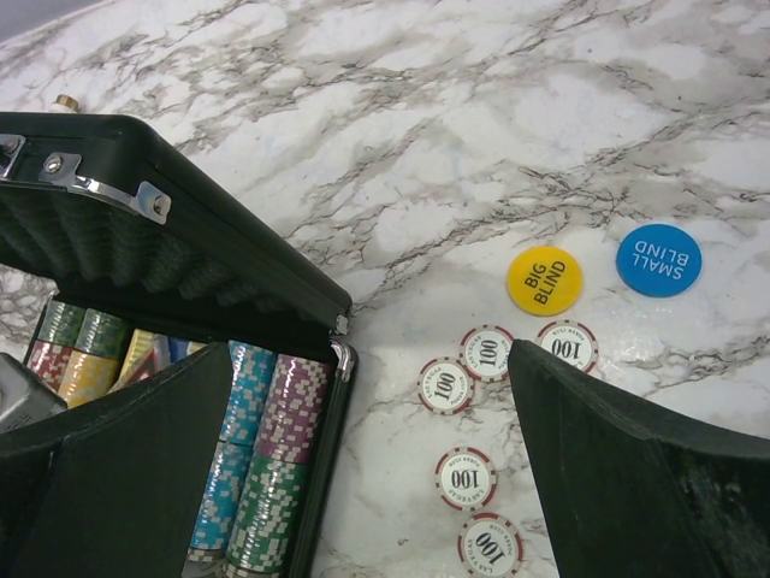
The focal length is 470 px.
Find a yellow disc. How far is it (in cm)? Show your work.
Pixel: (544, 282)
Endpoints: (519, 306), (570, 255)
Apparent span = sqrt((570 - 519)^2 + (306 - 255)^2) = 72 px
Actual span ≈ 5.1 cm
Depth = focal length * actual span / apparent span = 470 * 5.1 / 72 = 33.3 cm
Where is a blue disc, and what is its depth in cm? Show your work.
Pixel: (658, 261)
Endpoints: (659, 224), (659, 296)
Apparent span = 296 - 224 = 72 px
Actual span ≈ 4.9 cm
Depth = focal length * actual span / apparent span = 470 * 4.9 / 72 = 32.0 cm
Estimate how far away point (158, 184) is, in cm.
15.5
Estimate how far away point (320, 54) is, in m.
0.449
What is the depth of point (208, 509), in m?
0.311
